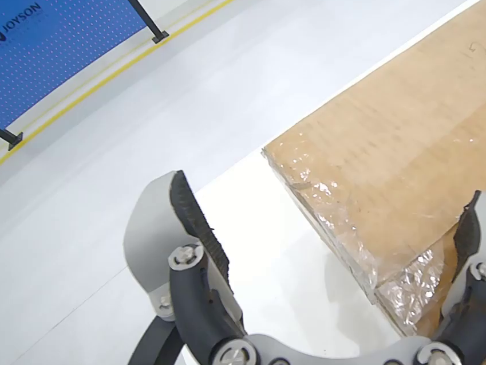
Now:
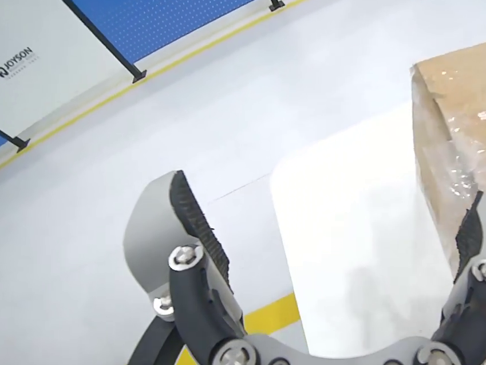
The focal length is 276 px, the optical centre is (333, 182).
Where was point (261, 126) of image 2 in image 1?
[167, 169]
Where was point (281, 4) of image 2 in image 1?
[165, 35]
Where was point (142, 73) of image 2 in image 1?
[18, 137]
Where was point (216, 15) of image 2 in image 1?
[93, 58]
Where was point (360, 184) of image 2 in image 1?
[242, 234]
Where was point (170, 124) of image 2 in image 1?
[60, 188]
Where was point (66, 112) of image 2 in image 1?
out of view
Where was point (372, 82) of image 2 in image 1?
[274, 101]
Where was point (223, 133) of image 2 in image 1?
[125, 186]
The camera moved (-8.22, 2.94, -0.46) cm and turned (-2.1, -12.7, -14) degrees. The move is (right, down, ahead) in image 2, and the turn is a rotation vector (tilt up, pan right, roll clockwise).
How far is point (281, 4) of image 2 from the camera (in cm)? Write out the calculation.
Match in image 1: (165, 35)
Lens distortion: too large to triangulate
Depth: about 246.0 cm
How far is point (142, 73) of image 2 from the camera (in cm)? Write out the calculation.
Match in image 1: (18, 137)
Lens distortion: too large to triangulate
Depth: about 243.6 cm
